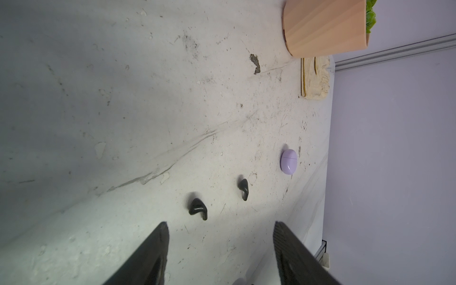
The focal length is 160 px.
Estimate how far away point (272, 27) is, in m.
0.28
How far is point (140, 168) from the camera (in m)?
0.14
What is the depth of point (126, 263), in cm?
6.4
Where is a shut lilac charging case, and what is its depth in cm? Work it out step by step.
Position in the image: (288, 161)
Endpoints: (288, 149), (288, 174)
Size in pixels = 174 − 149 = 25 px
Actual size ≈ 4.9 cm
Depth = focal length × actual size / size in pixels = 160 × 4.9 / 25 = 31.4 cm
